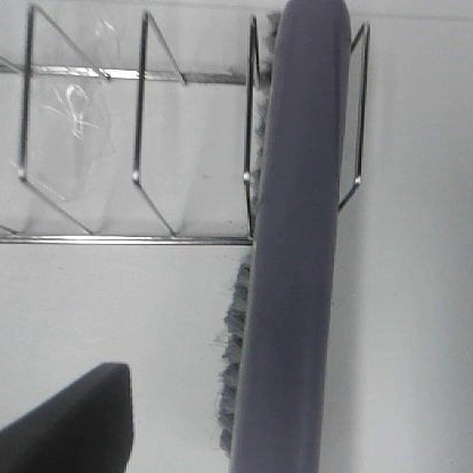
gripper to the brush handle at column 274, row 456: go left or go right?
Left.
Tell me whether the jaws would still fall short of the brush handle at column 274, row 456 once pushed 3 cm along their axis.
Yes.
